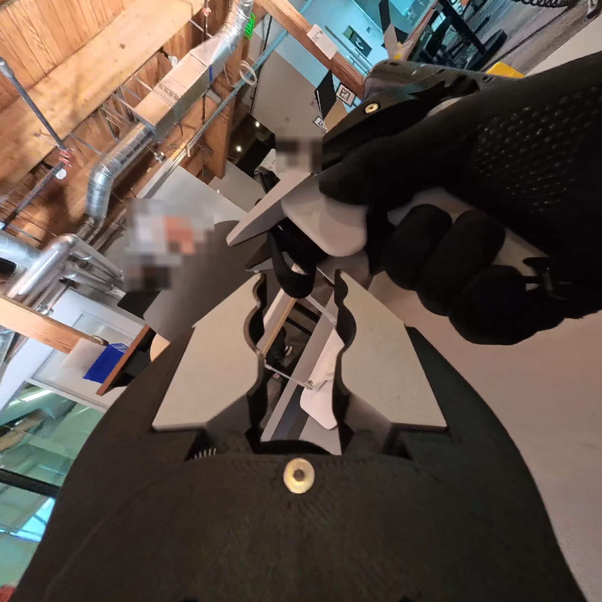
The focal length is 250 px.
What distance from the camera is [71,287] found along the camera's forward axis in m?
3.478

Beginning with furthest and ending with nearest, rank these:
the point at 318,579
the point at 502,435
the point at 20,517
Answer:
the point at 20,517
the point at 502,435
the point at 318,579

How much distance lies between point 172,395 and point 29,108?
3.804 meters

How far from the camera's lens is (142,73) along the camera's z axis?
344.0 centimetres

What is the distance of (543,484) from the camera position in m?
0.176

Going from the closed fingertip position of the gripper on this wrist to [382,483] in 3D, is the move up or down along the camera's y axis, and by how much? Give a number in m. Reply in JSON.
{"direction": "down", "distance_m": 0.050}

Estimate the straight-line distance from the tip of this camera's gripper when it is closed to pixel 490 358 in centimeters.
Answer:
22.6

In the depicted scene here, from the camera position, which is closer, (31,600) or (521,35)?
(31,600)

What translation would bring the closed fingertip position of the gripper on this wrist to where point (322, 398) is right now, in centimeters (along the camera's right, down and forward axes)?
(4.0, 19.7, 32.0)

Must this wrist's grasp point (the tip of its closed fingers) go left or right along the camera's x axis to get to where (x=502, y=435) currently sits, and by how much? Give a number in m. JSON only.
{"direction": "right", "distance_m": 0.048}

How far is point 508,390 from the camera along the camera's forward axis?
0.737 feet

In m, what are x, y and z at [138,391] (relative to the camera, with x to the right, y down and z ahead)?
(-0.045, 0.025, 0.070)

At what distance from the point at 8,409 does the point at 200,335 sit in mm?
5054

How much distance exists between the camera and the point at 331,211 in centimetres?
12.9

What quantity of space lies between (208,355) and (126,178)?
491.4 cm

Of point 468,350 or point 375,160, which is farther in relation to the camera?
point 468,350

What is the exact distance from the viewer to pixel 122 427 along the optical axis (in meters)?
0.061

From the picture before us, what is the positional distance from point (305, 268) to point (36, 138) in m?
3.599

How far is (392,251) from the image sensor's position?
12.8 centimetres

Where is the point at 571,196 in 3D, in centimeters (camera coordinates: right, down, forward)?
(9.3, -3.6, 8.7)

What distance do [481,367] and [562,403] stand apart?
0.068 m

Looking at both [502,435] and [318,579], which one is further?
[502,435]

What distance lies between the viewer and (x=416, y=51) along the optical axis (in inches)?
107.41

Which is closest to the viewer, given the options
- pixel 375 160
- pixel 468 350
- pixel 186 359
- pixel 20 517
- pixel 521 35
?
pixel 186 359

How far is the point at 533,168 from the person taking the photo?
90 mm

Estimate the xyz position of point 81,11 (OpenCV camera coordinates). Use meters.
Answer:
(-2.084, -2.740, 2.393)

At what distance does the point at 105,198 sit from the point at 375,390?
12.693 ft
